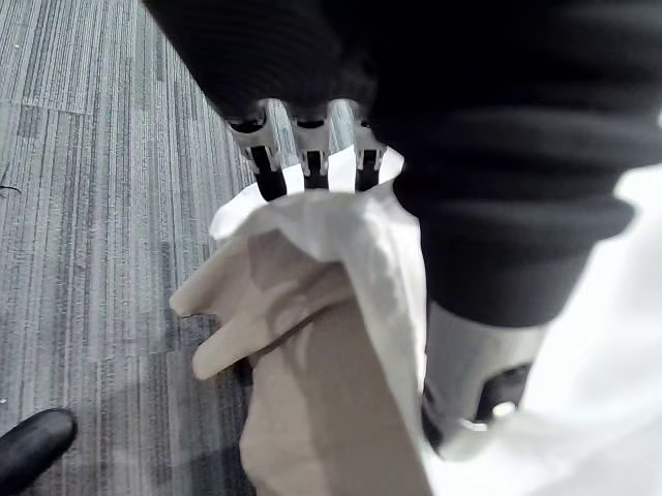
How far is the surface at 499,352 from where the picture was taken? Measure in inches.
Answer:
2.6 in.
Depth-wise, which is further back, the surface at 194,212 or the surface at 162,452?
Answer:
The surface at 194,212.
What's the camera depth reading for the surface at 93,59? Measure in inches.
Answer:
27.0 in.
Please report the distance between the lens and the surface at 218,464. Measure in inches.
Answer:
20.7 in.
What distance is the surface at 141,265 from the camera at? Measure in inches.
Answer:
22.8 in.
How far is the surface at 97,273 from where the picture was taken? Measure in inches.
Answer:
21.3 in.
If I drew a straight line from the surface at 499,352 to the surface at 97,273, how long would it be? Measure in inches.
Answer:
25.9 in.
